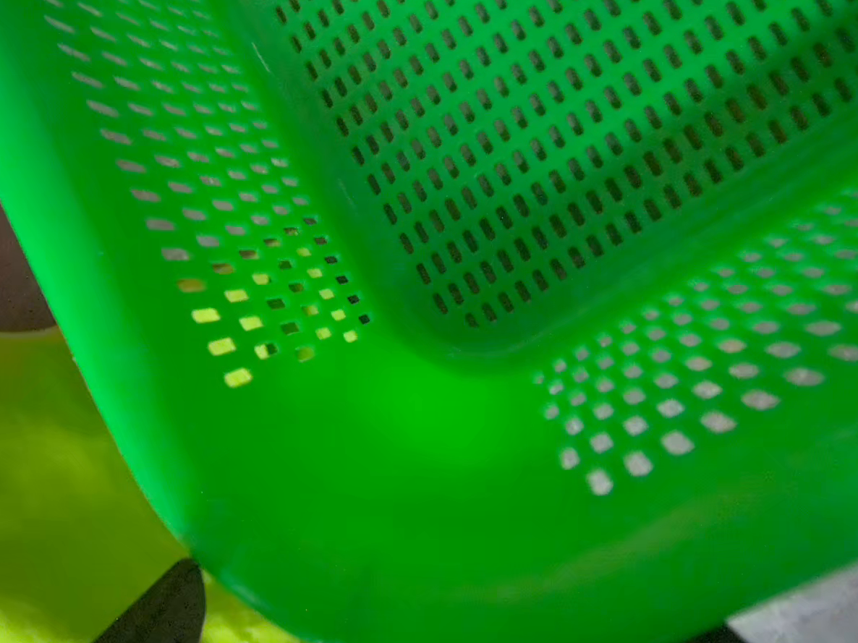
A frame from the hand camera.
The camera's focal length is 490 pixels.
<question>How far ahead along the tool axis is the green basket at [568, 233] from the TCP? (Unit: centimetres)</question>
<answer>8.2 cm</answer>
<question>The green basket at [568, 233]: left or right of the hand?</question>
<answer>Right</answer>
